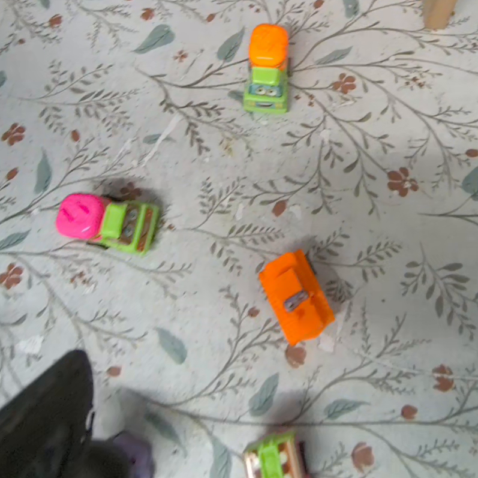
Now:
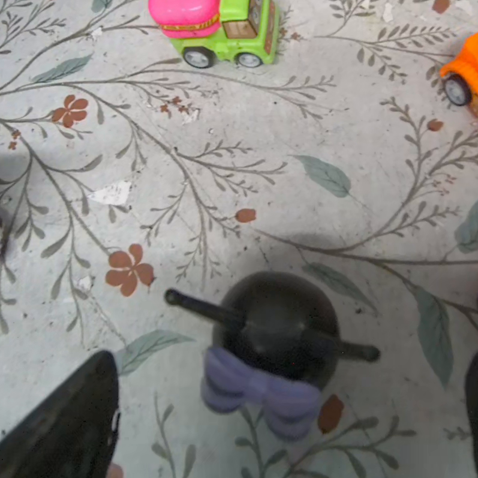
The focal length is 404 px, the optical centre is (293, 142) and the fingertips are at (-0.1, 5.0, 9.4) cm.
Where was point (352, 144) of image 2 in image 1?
[193, 322]
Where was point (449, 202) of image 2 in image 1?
[250, 376]
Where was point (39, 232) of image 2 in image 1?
out of view
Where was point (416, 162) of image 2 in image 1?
[234, 341]
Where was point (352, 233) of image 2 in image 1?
[181, 393]
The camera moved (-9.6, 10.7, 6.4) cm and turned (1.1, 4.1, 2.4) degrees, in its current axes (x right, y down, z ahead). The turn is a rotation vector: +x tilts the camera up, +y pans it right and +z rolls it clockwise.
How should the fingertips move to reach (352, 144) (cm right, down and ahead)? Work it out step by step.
In image 1: (193, 322)
Lens distortion: small, but non-square pixels can throw off triangulation
Estimated depth ≈ 17.0 cm
Right of the camera = (x − centre x) × depth ÷ focal length = (352 − 293) × 17.0 ÷ 404 = 2.5 cm
Down from the camera = (y − centre y) × depth ÷ focal length = (144 − 142) × 17.0 ÷ 404 = 0.1 cm
From the fingertips = (right, down, depth) − fingertips = (2.5, 0.1, 17.0) − (-0.1, 5.0, 9.4) = (2.6, -4.9, 7.6) cm
If I closed now, would that point be between the fingertips? no
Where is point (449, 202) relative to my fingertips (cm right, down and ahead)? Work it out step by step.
In image 1: (250, 376)
Lens distortion: small
Corrected for the turn = (250, 376) rotated by (-1.1, -4.1, -2.4) degrees = (230, 391)
Disparity in x = 230 − 449 = -219 px
Pixels from centre = 230 − 293 = -63 px
Depth = (focal length × move right − pixels from centre × move ahead) ÷ disparity = (404 × (-9.6) − (-63) × 6.4) ÷ (-219) = (-3878.4 − (-403.2)) ÷ (-219) = -3475.2 ÷ (-219) = 15.9 cm
Right of the camera ≈ 6.2 cm
Down from the camera ≈ 2.2 cm
From the fingertips = (right, down, depth) − fingertips = (6.2, 2.2, 15.9) − (-0.1, 5.0, 9.4) = (6.3, -2.8, 6.5) cm
If I closed now, would that point be between the fingertips? no
